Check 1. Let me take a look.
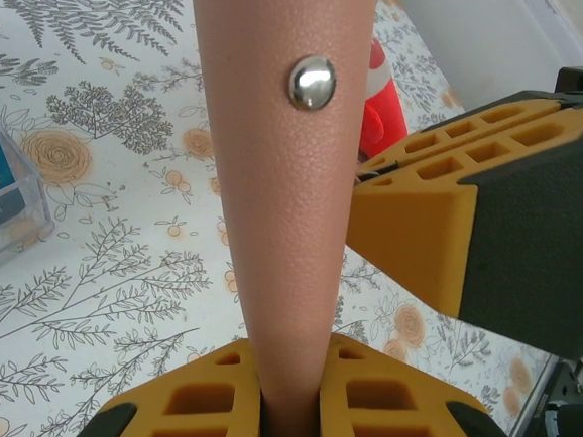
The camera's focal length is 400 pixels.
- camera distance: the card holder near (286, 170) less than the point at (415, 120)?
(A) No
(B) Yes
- B
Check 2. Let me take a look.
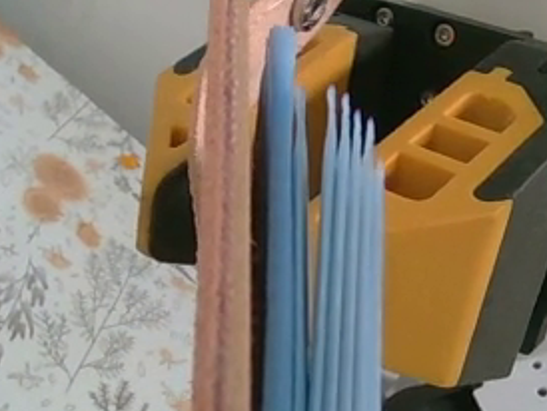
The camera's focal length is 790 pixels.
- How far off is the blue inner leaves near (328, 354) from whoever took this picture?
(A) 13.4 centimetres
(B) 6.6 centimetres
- B
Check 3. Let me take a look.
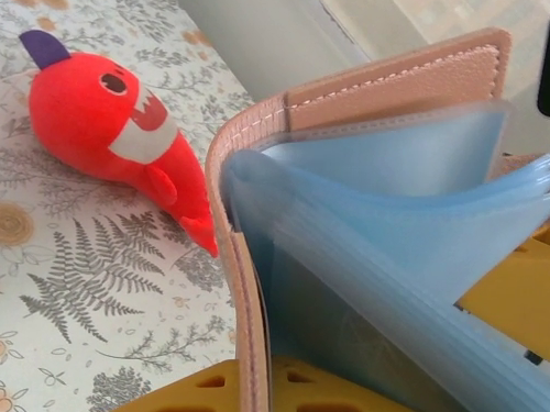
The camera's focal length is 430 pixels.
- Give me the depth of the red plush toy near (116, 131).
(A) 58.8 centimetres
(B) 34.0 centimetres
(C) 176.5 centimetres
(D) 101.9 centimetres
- B
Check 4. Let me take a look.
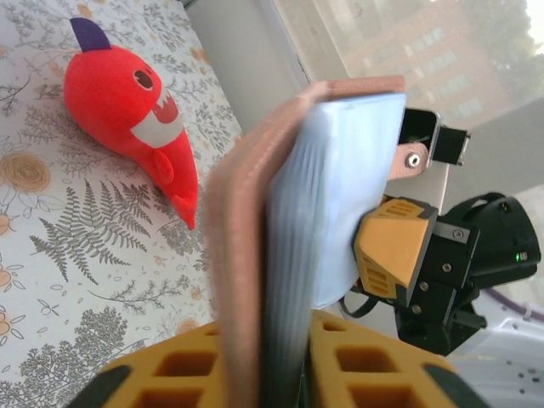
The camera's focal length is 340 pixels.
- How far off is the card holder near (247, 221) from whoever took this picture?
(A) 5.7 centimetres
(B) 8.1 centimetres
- A
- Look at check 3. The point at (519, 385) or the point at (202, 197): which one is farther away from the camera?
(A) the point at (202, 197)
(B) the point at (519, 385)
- A
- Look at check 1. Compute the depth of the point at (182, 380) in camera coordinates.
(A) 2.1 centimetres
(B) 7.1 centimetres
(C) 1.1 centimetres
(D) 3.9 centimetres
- B
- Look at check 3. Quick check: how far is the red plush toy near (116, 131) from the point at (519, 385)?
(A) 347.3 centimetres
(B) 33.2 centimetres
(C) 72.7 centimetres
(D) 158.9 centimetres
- B
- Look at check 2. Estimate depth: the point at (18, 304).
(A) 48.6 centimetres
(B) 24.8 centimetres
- A
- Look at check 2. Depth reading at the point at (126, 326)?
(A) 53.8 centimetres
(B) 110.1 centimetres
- A
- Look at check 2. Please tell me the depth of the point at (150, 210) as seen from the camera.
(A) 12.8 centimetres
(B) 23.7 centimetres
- A
